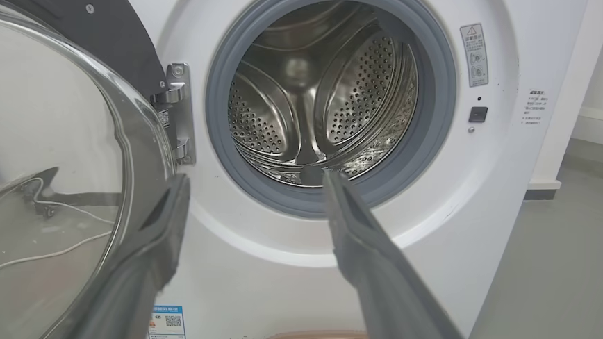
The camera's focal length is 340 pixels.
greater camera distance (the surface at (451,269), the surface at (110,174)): The surface at (451,269)
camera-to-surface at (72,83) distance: 9.4 inches
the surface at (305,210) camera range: 21.3 inches
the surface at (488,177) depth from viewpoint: 20.8 inches
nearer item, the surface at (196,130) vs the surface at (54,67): The surface at (54,67)
